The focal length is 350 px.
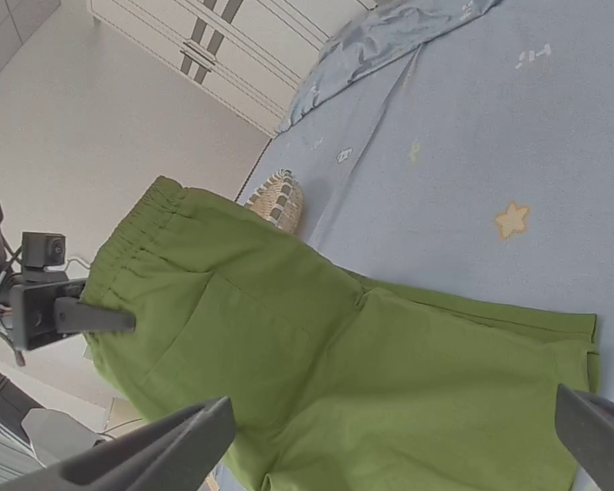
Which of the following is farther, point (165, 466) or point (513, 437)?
point (513, 437)

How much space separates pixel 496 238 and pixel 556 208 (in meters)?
0.059

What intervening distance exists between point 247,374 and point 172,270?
0.111 meters

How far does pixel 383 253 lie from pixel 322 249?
6.03 inches

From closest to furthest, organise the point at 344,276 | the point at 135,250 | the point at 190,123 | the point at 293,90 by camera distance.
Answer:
the point at 135,250 < the point at 344,276 < the point at 293,90 < the point at 190,123

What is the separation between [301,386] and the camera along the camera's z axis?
0.331 meters

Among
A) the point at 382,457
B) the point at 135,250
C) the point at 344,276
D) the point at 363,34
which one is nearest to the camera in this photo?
the point at 382,457

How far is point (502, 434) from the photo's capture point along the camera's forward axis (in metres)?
0.182

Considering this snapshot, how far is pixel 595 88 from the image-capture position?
233 millimetres

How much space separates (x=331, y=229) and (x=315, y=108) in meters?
0.732

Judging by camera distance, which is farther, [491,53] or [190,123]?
[190,123]

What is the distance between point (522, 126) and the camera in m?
0.300

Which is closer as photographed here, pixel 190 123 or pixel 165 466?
pixel 165 466

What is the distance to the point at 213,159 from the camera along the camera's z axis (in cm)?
354.2

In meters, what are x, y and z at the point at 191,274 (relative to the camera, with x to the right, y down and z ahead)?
(-0.097, 0.024, 0.294)

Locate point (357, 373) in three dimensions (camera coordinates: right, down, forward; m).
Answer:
(0.044, 0.119, 0.311)

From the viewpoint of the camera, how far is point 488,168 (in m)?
0.318

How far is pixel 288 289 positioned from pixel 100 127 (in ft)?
12.341

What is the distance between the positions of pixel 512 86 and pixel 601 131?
0.157m

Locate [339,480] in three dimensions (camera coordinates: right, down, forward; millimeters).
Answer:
(19, 200, 265)

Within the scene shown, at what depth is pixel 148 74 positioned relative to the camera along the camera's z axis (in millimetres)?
3339

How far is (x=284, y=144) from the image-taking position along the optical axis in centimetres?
121.7

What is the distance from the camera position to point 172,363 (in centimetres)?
28.5
